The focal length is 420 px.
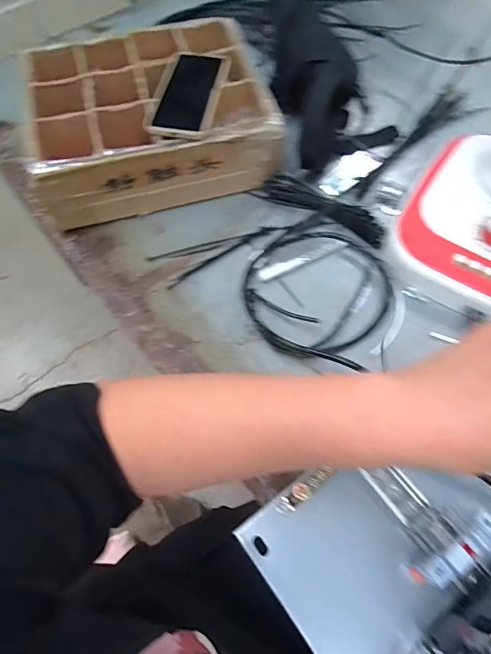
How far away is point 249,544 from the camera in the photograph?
40.8 cm

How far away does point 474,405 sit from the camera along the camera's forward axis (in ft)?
0.706

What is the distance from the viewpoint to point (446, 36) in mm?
741

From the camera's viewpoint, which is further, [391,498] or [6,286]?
[6,286]

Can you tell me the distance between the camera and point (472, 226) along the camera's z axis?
53.4 centimetres

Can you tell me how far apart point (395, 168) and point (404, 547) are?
0.536 meters

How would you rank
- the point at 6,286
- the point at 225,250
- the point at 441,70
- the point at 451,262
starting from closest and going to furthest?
1. the point at 451,262
2. the point at 225,250
3. the point at 441,70
4. the point at 6,286

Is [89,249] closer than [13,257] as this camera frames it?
Yes

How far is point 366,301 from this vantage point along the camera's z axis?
0.544 meters

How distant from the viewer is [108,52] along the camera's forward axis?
24.76 inches

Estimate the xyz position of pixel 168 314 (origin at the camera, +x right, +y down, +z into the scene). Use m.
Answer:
(-0.098, -0.016, 0.540)

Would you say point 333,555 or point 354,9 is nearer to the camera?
point 333,555

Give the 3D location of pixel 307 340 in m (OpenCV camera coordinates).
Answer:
(0.075, 0.017, 0.508)

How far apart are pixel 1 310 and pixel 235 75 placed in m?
1.031

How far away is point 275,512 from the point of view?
42.1 cm

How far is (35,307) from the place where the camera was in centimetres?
130.2

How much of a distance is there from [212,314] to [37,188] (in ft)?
0.889

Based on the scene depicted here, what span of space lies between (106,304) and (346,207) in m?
0.359

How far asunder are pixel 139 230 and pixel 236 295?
175 millimetres

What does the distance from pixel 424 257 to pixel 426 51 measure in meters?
0.420

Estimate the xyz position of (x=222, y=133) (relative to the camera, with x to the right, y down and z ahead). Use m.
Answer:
(-0.030, -0.254, 0.554)

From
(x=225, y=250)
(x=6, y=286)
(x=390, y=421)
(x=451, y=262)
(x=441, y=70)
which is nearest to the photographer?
(x=390, y=421)

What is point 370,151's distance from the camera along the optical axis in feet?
2.183
